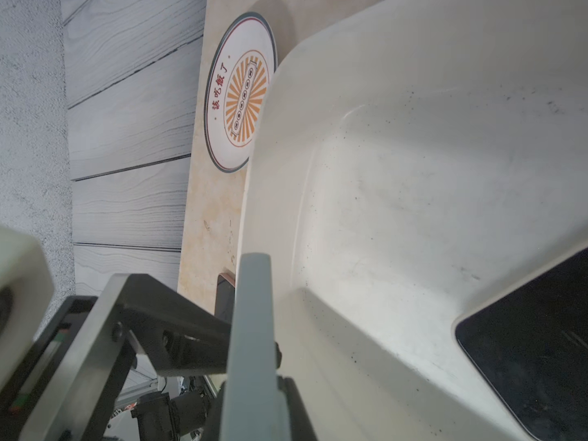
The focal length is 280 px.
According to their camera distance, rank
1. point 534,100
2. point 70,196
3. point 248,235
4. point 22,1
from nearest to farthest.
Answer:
point 534,100 < point 248,235 < point 22,1 < point 70,196

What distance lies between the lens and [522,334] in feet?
0.558

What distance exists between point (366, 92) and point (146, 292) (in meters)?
0.222

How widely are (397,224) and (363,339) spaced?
104 mm

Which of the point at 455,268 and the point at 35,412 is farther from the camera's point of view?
the point at 455,268

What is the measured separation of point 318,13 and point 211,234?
13.89 inches

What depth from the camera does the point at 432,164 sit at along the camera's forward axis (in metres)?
0.224

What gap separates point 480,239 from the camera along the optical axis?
20.4 centimetres

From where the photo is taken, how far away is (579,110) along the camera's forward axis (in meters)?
0.171

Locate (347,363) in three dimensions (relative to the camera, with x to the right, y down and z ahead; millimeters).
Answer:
(48, 126, 267)

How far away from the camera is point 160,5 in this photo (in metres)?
0.489

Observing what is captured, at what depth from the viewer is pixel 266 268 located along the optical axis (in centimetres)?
10.3

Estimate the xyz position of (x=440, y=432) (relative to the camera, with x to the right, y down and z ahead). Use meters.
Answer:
(0.105, 0.145, 0.217)

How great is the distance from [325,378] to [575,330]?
168 mm

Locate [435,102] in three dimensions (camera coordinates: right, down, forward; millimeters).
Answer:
(102, -81, 221)

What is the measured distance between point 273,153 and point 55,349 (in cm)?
20.5

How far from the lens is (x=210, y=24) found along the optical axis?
471 mm

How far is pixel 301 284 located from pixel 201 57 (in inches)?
17.30

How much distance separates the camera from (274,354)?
0.250 feet

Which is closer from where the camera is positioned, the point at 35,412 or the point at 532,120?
the point at 35,412

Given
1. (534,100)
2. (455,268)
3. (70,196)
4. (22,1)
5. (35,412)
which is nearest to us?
(35,412)

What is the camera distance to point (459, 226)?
0.213 m

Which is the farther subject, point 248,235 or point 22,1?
point 22,1
